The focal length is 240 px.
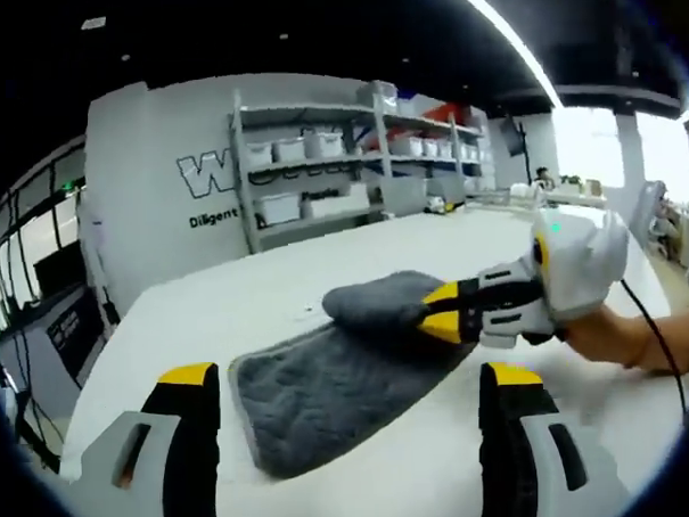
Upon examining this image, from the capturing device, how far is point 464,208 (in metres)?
1.328

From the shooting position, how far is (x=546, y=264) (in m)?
0.127

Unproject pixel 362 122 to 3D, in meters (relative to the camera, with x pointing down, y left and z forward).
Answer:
(-1.815, -0.237, 2.860)

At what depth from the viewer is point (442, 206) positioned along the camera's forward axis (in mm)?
1172

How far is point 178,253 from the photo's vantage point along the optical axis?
6.739ft

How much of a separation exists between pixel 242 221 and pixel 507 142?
2.868 m

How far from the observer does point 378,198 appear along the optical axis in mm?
2923

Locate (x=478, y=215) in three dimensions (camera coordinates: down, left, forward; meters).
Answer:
(-0.210, -0.654, 1.038)

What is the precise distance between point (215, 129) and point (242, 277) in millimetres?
2262

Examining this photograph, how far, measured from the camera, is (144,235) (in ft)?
5.832

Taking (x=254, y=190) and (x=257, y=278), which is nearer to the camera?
(x=257, y=278)

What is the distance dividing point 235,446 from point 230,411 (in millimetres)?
49

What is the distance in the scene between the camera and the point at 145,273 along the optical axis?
1818 mm

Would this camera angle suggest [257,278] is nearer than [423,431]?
No

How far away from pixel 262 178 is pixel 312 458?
2644 millimetres

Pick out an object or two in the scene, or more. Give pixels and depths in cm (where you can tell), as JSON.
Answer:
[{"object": "white bench", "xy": [434, 468]}, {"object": "grey towel", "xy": [330, 382], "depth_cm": 22.3}]

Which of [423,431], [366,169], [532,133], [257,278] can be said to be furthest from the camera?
[532,133]

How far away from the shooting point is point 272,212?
7.150 ft
